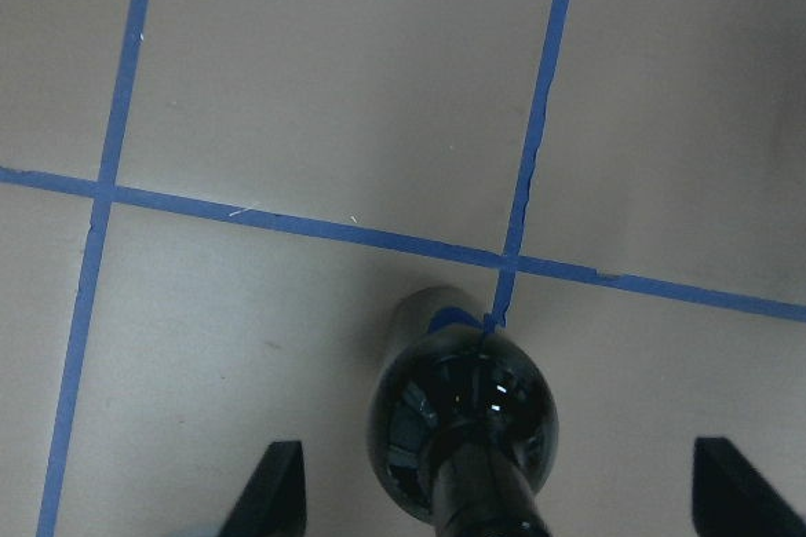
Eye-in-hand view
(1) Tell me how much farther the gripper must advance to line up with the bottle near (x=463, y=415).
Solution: approximately 53mm
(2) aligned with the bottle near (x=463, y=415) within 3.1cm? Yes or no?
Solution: yes
